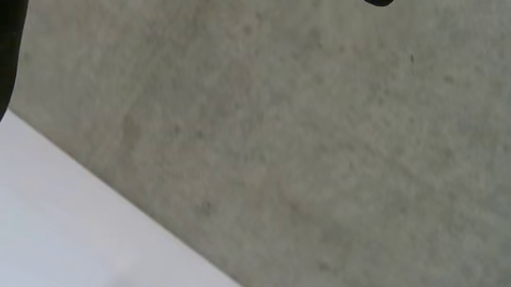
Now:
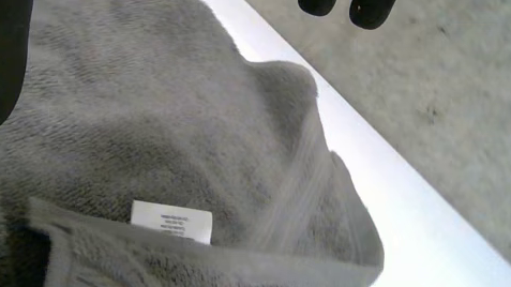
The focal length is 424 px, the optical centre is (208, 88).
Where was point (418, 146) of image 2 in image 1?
[203, 236]
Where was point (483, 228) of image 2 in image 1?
out of view
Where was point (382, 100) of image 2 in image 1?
[167, 201]
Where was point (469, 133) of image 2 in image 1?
[237, 218]
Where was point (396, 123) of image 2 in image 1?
[182, 220]
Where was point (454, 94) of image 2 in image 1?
[220, 187]
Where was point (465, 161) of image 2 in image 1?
[239, 242]
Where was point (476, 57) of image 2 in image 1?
[228, 154]
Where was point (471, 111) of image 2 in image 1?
[235, 200]
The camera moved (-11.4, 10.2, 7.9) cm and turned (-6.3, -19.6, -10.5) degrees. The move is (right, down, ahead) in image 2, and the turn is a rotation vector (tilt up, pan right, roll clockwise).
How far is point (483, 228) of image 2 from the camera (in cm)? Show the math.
In image 1: out of view, so can't triangulate
Estimated depth ≈ 57.2 cm
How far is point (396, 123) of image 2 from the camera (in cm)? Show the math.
In image 1: (182, 220)
Lens distortion: small
Without the rotation = (182, 220) rotated by (6.3, 19.6, 10.5) degrees = (308, 180)
Disparity in x = 308 − 396 = -88 px
Pixels from centre = 308 − 208 = 100 px
Depth = (focal length × move right − pixels from centre × move ahead) ÷ disparity = (424 × (-11.4) − 100 × 7.9) ÷ (-88) = (-4833.6 − 790) ÷ (-88) = -5623.6 ÷ (-88) = 63.9 cm
